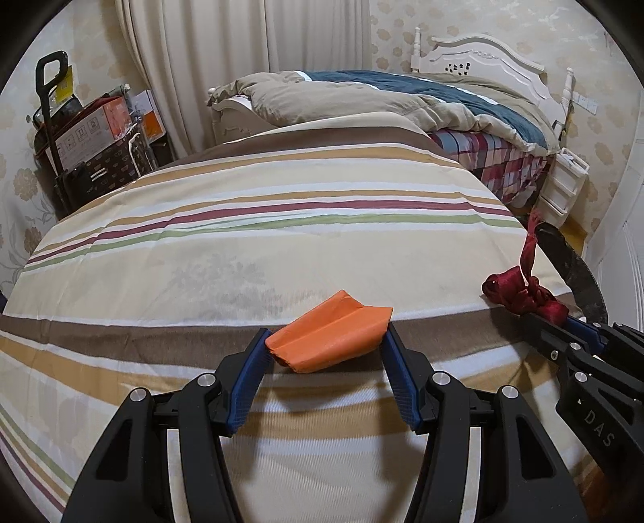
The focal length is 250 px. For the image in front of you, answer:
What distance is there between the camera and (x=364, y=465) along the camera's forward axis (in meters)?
0.09

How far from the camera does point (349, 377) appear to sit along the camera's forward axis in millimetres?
120

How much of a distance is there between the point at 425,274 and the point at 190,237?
0.639 ft

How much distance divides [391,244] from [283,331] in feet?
0.36

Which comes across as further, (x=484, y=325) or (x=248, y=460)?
(x=484, y=325)

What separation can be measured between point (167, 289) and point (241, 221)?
0.290 feet

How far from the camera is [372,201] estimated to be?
0.22 m

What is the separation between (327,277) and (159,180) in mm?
294

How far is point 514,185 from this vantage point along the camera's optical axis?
0.85 meters

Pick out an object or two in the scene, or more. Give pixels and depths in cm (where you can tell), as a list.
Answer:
- cart (48,127)
- striped bed (242,225): 20.3 cm
- folded orange paper (330,336): 10.5 cm

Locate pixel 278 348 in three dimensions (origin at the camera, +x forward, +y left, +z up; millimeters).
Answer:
(105, 20, -35)

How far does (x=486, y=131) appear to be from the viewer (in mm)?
517

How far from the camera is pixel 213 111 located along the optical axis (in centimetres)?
125.9

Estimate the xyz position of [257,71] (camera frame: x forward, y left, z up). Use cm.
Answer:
(134.9, 49.3, 149.3)

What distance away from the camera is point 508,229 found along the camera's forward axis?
0.19 meters

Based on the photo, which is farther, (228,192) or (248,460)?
(228,192)

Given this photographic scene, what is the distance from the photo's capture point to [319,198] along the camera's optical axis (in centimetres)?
22.7

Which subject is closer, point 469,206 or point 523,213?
point 469,206
